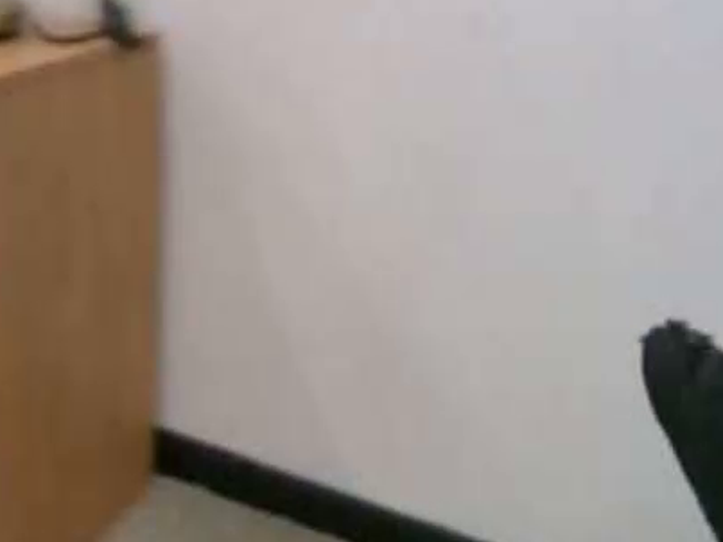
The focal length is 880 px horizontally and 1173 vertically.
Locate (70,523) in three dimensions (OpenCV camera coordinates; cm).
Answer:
(-32.9, 21.6, 95.2)

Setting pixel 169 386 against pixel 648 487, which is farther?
pixel 169 386

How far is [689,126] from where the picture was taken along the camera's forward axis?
35.41 inches

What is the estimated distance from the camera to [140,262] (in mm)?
1045

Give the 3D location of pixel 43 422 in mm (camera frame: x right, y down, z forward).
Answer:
(-333, 120, 883)

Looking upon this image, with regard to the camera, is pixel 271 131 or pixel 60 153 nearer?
pixel 60 153

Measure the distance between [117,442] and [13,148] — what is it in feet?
1.135

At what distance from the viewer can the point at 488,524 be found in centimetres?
103.1

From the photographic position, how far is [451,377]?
101.4 cm

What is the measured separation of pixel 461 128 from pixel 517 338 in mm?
178

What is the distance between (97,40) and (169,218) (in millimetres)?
204

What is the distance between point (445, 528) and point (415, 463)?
0.067 meters

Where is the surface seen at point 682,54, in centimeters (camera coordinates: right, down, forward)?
(29.0, -14.7, 89.2)

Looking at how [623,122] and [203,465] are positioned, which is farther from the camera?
[203,465]

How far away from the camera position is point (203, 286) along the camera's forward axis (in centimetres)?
108.9

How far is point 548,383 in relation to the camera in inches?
38.69

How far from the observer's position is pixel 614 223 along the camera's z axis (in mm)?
935

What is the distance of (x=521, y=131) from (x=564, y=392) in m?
0.211

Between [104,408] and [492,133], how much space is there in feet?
1.600

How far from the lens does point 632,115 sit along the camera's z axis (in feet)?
2.997

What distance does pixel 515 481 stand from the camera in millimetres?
1014
